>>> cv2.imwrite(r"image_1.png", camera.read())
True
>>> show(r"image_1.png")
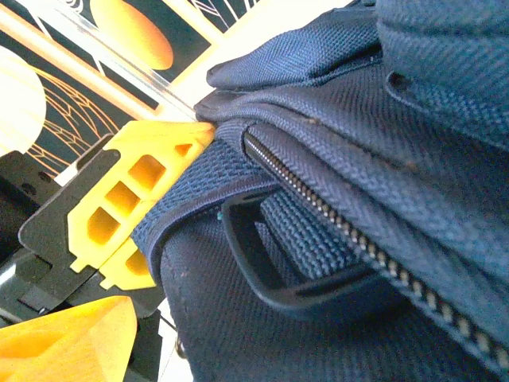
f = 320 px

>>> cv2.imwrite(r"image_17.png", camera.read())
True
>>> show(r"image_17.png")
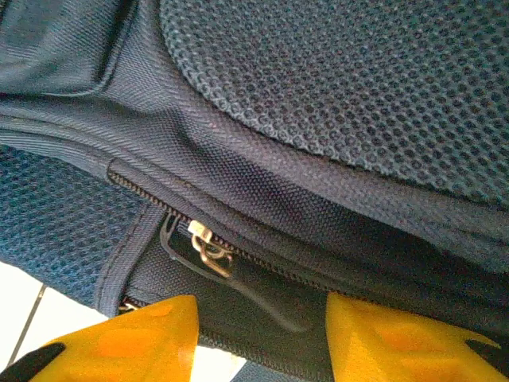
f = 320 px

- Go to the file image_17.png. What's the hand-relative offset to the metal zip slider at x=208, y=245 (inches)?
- left 0.6 in, up 0.8 in and forward 0.2 in
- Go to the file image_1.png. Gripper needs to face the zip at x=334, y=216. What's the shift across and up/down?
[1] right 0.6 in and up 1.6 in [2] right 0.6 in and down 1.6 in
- [1] right 0.6 in and up 1.6 in
